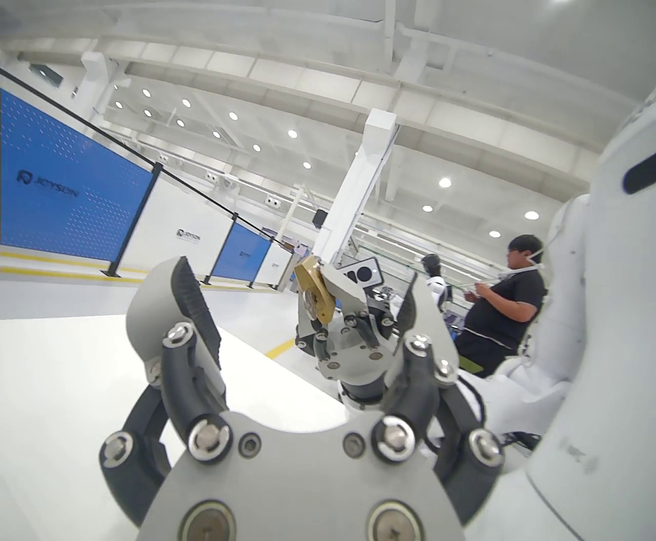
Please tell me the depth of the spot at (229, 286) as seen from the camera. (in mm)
Estimated at 4009 millimeters.
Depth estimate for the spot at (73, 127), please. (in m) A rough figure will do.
Close to 1.53 meters.
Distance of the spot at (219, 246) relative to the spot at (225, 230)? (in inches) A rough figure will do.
The distance is about 10 inches.
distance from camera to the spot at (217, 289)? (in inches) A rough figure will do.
Estimated at 137 inches.
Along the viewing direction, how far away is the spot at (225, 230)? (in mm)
Roughly 3480 millimeters.
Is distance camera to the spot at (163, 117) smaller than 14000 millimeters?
Yes.
